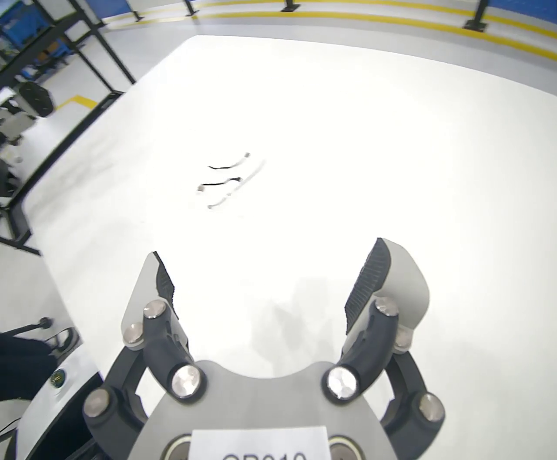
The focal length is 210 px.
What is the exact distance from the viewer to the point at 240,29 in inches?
74.24

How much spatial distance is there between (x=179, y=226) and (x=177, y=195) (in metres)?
0.051

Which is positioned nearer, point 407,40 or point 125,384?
point 125,384

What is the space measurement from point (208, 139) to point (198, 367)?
1.117ft

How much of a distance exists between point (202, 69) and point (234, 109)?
7.50 inches

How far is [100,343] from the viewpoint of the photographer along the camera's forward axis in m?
0.233

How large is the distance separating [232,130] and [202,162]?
0.071 m

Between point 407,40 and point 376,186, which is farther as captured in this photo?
point 407,40

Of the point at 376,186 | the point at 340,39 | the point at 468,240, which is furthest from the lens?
the point at 340,39

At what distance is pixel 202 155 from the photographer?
32.6cm

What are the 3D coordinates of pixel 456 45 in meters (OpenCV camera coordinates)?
(1.194, -1.141, 1.211)

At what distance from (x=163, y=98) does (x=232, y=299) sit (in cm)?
44.4

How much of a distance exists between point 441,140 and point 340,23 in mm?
2017

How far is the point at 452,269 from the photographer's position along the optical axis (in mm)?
182

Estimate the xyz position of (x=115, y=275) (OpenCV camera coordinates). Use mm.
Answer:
(-208, 71, 271)

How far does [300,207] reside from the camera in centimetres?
24.8

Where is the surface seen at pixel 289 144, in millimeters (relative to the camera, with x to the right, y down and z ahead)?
(22, -108, 294)

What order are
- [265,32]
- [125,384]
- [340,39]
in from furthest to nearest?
[265,32]
[340,39]
[125,384]

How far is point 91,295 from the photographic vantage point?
0.267 metres

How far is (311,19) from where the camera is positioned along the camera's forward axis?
5.536 ft

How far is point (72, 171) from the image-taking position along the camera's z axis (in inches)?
15.85

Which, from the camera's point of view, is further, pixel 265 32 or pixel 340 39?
pixel 265 32

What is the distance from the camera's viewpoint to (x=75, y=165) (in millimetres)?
410
